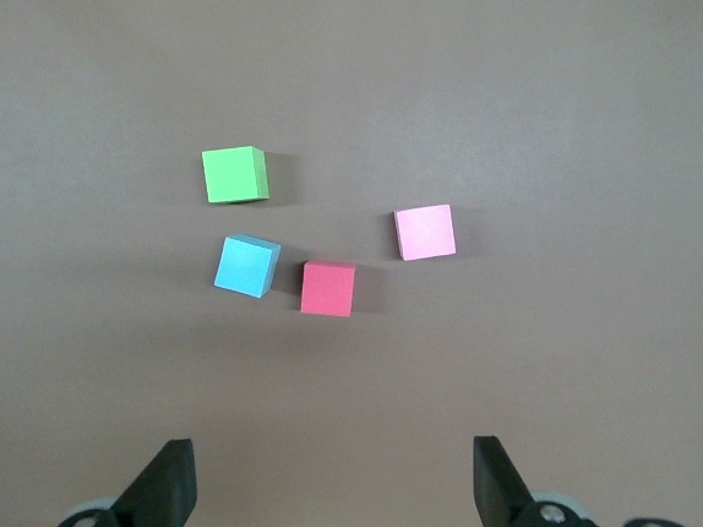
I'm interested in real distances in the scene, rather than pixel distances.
Straight-line distance, the point at column 590, row 249 to the point at column 563, row 54: 24.7 cm.
From where the picture was taken, the point at column 563, row 54 is about 57.9 cm away.
The point at column 546, row 439 appears at a camera distance of 64.1 cm.
Looking through the camera, the point at column 350, row 316 is about 63.5 cm away.
From the lens, the point at column 641, row 94 is about 57.9 cm away.
The distance of the point at column 701, row 25 from the point at column 641, row 94 is about 10.4 cm.
